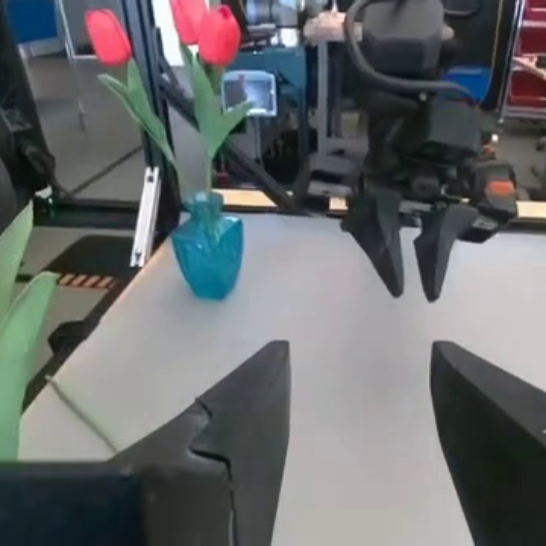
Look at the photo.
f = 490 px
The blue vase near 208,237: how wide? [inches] 3.3
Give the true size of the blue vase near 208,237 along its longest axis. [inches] 5.2
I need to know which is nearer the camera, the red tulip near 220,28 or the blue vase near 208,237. red tulip
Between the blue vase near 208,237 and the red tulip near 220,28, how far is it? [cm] 23.5
